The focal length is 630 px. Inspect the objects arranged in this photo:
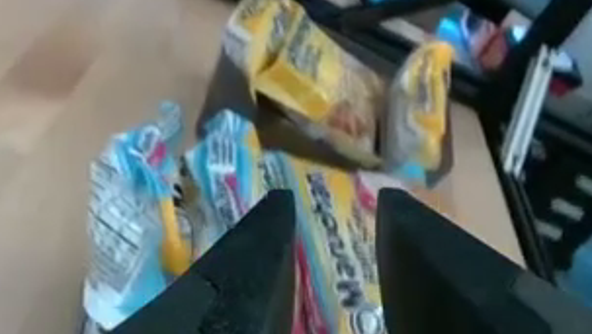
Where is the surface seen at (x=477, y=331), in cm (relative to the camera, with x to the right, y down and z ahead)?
(1.8, 1.6, 6.6)

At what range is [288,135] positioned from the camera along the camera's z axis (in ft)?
1.589

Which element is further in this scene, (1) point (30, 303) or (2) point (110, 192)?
(1) point (30, 303)

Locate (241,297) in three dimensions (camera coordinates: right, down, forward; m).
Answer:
(-0.006, 0.014, 0.068)

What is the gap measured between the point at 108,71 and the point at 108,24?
0.073 meters

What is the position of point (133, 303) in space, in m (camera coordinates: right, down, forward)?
(-0.061, 0.051, 0.241)

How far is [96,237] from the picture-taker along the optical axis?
25.5cm

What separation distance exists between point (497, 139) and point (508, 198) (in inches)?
4.18

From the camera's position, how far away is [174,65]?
0.563 m

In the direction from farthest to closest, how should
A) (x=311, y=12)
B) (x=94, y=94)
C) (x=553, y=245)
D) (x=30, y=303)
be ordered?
(x=553, y=245) > (x=311, y=12) > (x=94, y=94) > (x=30, y=303)

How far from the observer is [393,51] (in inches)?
30.55

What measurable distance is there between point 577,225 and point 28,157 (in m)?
0.736

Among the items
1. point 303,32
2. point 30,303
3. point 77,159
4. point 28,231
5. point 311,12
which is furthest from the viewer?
point 311,12

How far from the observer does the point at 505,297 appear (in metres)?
0.070

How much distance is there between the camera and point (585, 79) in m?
3.466

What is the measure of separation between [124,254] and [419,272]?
7.16 inches

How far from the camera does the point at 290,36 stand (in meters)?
0.500

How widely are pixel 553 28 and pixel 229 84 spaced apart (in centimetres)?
44.3

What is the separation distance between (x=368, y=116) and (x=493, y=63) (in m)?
0.363

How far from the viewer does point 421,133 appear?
1.571 feet

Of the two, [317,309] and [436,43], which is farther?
[436,43]

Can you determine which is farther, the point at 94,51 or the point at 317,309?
the point at 94,51

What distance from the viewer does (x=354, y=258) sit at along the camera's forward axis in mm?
314
